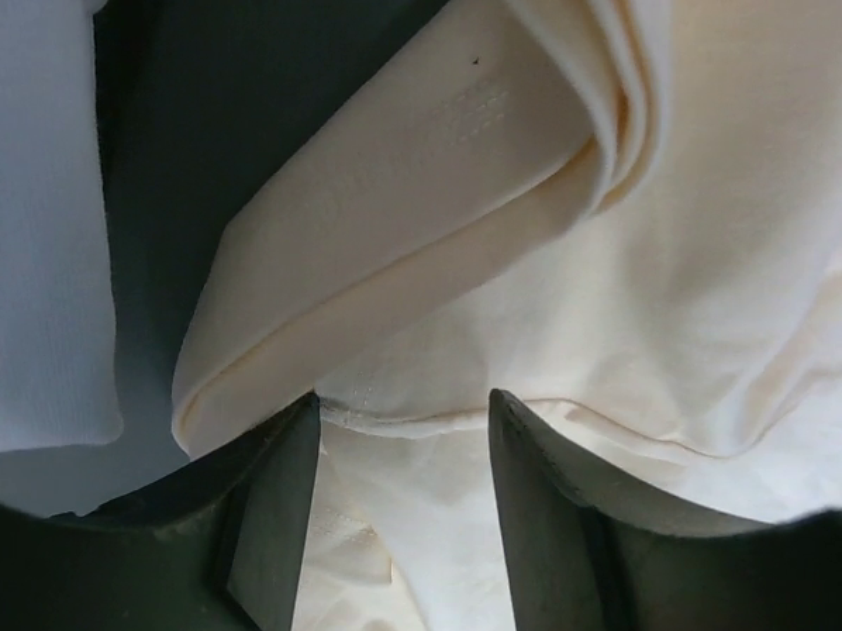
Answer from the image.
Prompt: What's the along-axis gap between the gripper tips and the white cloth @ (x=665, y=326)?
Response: 0.9 centimeters

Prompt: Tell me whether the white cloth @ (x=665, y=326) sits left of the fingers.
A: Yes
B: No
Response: B

